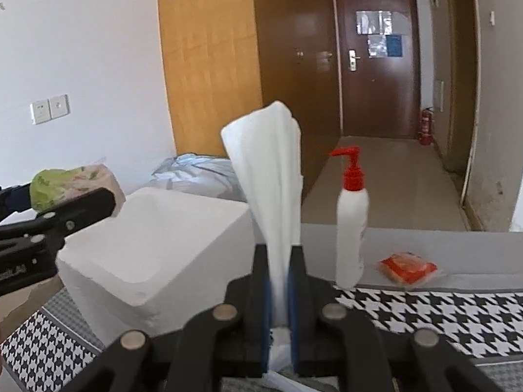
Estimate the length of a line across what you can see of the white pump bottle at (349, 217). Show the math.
True size ≈ 4.1 cm
Opposite edges: (336, 218), (368, 217)
Size in the image = √((368 − 336)² + (218 − 217)²) = 32 px
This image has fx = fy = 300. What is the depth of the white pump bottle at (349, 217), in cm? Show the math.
Depth = focal length × true size / size in the image = 300 × 4.1 / 32 = 38.4 cm
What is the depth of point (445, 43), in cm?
242.9
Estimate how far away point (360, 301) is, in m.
0.374
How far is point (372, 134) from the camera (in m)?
3.758
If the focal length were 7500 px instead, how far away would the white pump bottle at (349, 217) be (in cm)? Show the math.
Depth = focal length × true size / size in the image = 7500 × 4.1 / 32 = 960.9 cm
